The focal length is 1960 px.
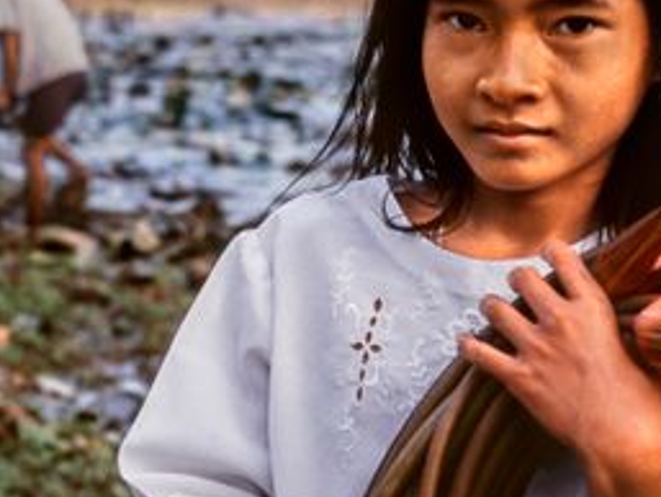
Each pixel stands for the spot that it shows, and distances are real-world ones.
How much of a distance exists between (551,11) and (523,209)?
0.20m

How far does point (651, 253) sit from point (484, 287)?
255 millimetres

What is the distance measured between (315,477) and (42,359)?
4.23 metres

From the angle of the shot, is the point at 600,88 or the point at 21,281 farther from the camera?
the point at 21,281

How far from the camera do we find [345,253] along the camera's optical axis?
65.9 inches

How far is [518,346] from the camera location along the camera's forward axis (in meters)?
1.44

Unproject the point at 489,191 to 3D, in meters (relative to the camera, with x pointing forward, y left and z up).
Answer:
(1.71, -0.14, 0.05)

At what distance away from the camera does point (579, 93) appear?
159 centimetres

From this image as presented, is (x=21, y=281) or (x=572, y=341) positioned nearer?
(x=572, y=341)

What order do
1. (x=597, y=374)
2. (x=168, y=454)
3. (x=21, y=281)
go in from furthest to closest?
(x=21, y=281) → (x=168, y=454) → (x=597, y=374)

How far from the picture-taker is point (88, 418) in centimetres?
513

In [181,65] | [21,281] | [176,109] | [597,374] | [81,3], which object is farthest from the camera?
[81,3]

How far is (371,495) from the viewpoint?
5.04 feet

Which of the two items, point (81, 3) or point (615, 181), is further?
point (81, 3)

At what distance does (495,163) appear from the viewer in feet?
5.27

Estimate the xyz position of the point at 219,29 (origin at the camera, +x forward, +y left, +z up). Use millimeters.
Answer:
(20151, 1144, 2262)

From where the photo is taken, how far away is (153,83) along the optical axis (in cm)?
1401

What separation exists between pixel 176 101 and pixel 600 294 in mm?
10689

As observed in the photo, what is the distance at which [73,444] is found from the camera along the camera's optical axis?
192 inches

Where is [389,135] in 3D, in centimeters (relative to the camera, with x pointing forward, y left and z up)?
(177, -5, 10)

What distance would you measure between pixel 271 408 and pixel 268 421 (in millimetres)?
25

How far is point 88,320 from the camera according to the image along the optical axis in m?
6.27

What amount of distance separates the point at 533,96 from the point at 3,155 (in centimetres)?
878
